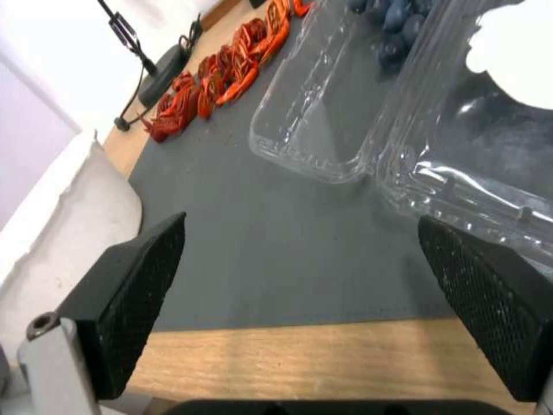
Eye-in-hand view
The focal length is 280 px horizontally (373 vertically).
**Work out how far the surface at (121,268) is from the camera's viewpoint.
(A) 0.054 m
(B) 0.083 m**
B

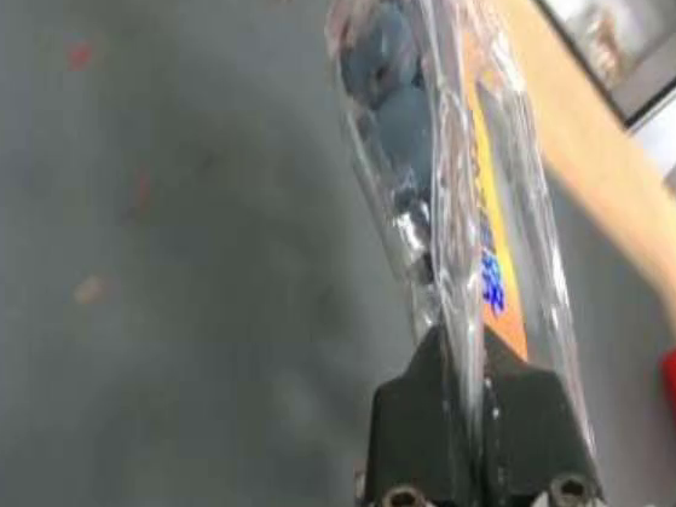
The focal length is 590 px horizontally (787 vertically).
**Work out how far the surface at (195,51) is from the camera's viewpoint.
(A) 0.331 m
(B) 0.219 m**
B

